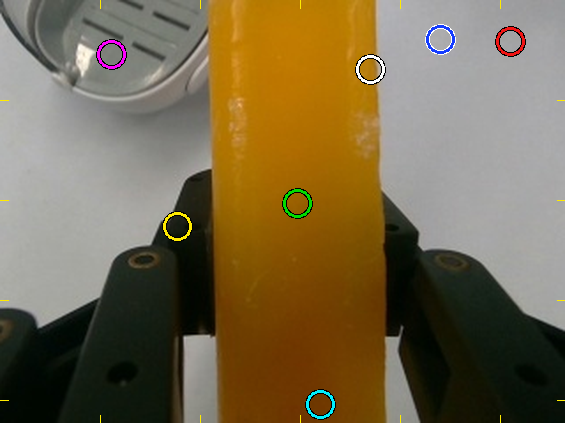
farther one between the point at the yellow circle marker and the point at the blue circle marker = point at the blue circle marker
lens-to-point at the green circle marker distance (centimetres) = 7.3
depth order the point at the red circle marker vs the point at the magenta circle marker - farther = point at the red circle marker
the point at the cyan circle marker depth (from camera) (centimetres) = 7.4
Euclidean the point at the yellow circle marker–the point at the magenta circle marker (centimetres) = 11.5
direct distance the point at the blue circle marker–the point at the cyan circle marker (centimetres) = 20.1
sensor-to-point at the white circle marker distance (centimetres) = 7.6
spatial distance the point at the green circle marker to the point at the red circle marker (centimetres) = 20.4
